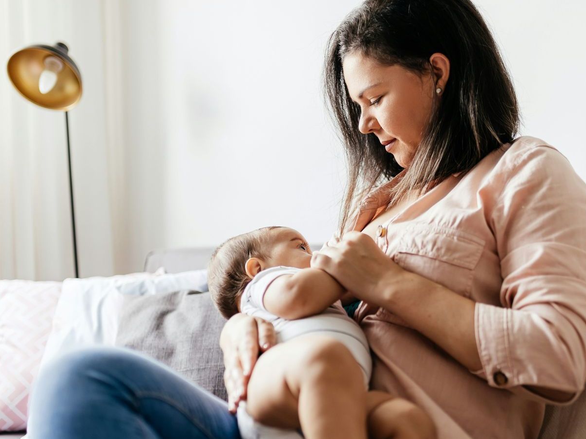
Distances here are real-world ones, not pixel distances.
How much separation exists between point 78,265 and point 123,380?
78.2 inches

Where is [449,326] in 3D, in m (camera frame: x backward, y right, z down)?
(-0.96, 0.23, 0.15)

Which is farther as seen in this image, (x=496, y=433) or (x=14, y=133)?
(x=14, y=133)

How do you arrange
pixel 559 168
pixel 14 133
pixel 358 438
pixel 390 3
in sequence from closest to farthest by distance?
pixel 358 438 < pixel 559 168 < pixel 390 3 < pixel 14 133

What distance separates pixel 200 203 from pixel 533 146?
73.7 inches

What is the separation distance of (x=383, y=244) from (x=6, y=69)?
188cm

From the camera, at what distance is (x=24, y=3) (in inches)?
112

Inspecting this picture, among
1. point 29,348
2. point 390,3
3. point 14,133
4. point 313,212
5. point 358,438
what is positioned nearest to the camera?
point 358,438

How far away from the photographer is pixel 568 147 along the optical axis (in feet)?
5.04

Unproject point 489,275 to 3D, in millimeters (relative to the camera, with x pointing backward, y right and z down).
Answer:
(-1041, 308, 88)

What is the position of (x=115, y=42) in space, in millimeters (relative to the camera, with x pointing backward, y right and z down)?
(-3146, -795, -800)

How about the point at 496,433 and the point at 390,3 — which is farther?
the point at 390,3

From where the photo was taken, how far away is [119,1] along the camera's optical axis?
316 centimetres

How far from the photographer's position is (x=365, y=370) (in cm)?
98

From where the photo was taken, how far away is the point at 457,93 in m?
1.23

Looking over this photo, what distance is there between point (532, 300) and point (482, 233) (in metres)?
0.15

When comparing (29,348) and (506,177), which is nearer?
(506,177)

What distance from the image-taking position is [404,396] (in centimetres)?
100

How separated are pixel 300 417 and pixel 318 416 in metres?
0.05

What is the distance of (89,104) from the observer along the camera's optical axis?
122 inches

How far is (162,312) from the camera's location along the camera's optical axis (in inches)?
67.3

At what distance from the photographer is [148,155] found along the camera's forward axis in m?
3.06

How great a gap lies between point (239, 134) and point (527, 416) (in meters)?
1.74
